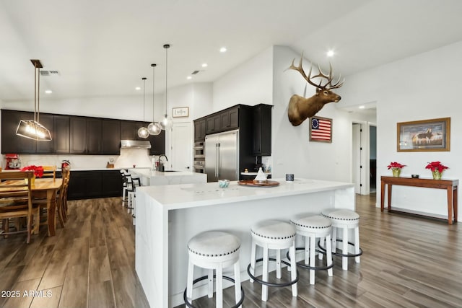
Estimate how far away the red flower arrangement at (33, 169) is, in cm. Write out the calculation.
Edges: (21, 169), (43, 172)
True span ≈ 40.3 cm
Span in pixels = √((43 − 21)² + (172 − 169)²) = 22 px
Focal length ≈ 230 px
Distance = focal length × true span / span in pixels = 230 × 40.3 / 22 = 421.3 cm
